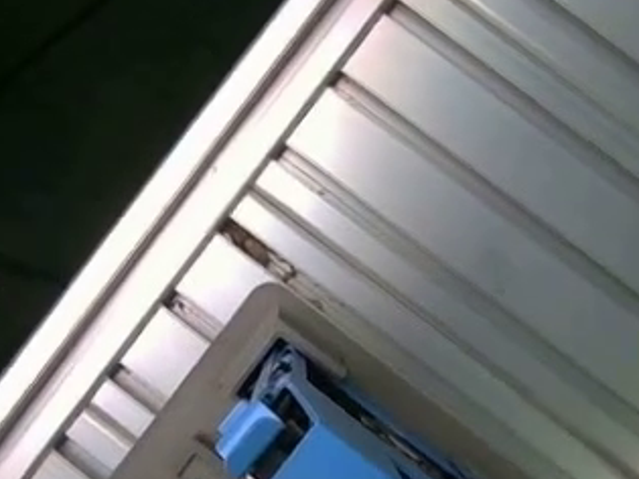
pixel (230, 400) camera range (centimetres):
33.0
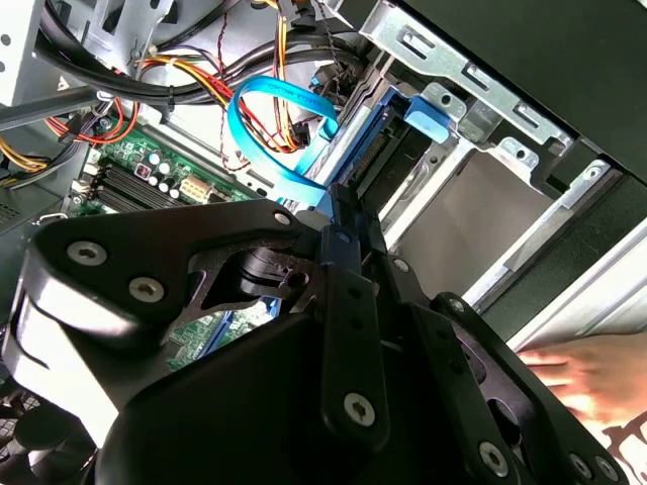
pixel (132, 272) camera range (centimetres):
7.1
